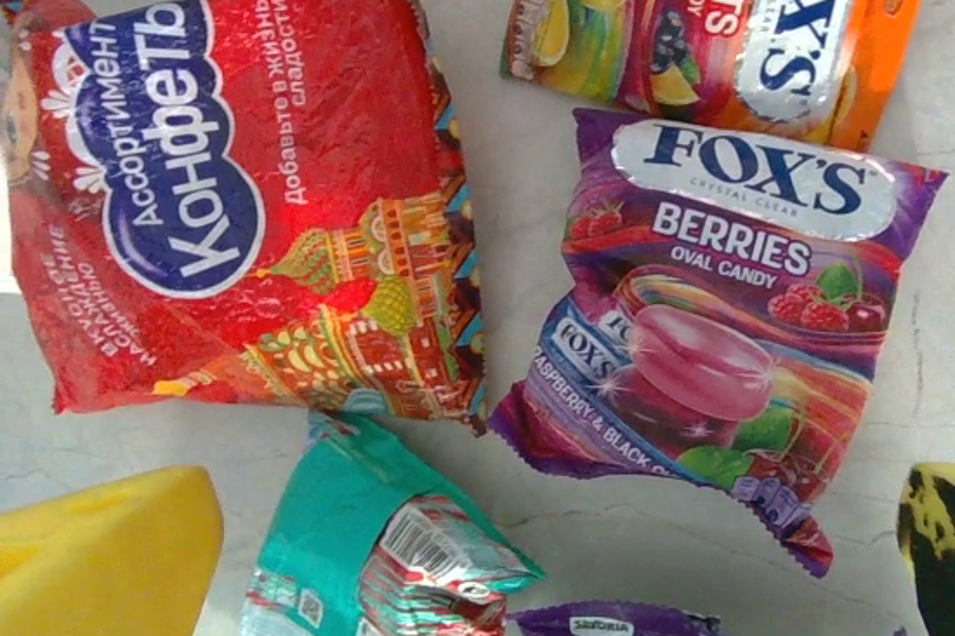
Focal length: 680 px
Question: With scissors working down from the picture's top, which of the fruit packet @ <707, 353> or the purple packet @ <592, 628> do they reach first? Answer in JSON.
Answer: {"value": "the fruit packet"}

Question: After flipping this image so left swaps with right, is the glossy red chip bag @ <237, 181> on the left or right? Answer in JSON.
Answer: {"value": "right"}

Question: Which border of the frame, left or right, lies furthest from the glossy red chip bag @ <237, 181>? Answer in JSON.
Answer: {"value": "right"}

